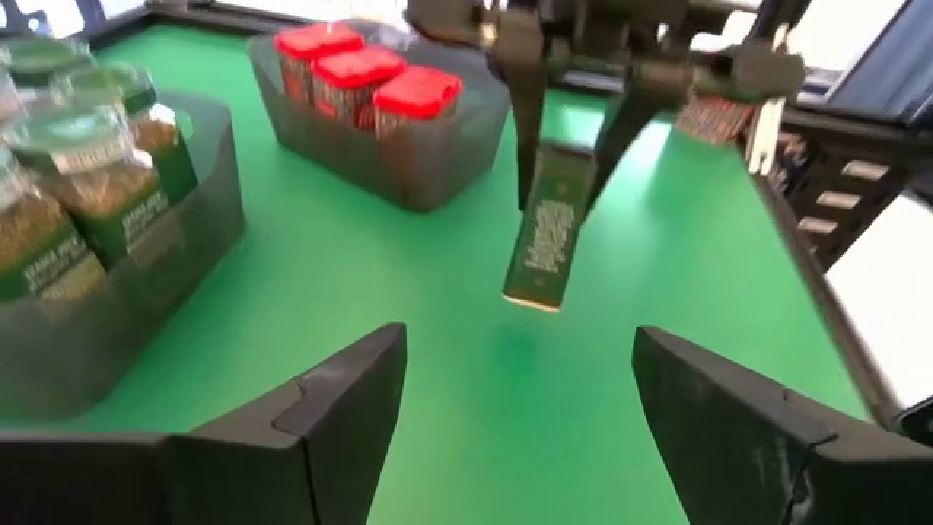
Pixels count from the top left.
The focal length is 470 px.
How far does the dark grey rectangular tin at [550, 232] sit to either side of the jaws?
Roughly 3cm right.
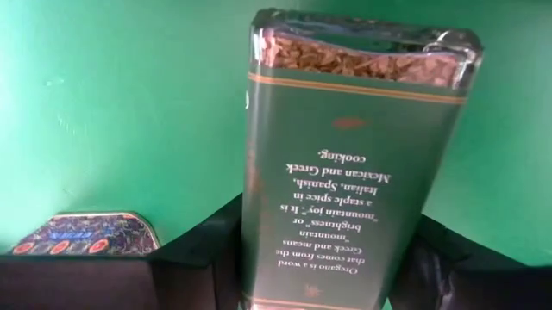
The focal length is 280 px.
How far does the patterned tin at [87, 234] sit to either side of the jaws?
Roughly 10cm left.
